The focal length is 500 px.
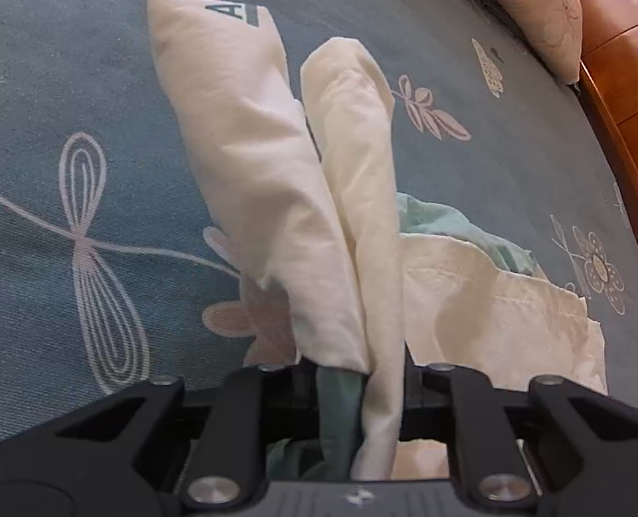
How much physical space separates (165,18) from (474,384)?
0.12 meters

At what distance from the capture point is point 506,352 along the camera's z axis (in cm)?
34.6

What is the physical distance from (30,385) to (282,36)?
0.34 metres

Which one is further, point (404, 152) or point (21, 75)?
point (404, 152)

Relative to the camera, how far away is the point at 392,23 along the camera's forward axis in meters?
0.56

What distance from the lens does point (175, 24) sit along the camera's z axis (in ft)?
0.37

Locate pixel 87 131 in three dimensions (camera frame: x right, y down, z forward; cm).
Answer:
(-12.9, -6.8, 24.6)

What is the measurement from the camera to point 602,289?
659 millimetres

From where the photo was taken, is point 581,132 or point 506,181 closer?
point 506,181

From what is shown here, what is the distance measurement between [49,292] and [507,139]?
60.8cm

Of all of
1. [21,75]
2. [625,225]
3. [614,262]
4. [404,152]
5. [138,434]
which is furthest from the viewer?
[625,225]

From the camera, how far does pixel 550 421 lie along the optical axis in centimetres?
7.7

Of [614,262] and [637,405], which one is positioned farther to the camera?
[614,262]

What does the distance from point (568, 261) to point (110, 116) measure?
58.0 centimetres

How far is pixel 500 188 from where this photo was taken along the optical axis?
1.821 feet

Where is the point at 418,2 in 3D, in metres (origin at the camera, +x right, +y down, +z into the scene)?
(0.145, -0.384, 0.661)

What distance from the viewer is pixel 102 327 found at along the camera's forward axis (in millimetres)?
216

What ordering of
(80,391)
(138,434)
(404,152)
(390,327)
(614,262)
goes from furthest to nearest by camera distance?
(614,262) → (404,152) → (80,391) → (390,327) → (138,434)

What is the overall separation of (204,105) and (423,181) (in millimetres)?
363

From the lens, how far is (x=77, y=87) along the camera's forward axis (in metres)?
0.25

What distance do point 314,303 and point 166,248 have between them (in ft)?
0.56

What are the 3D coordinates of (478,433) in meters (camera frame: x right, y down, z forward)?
(0.026, 0.029, 0.075)

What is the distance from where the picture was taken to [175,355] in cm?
23.6
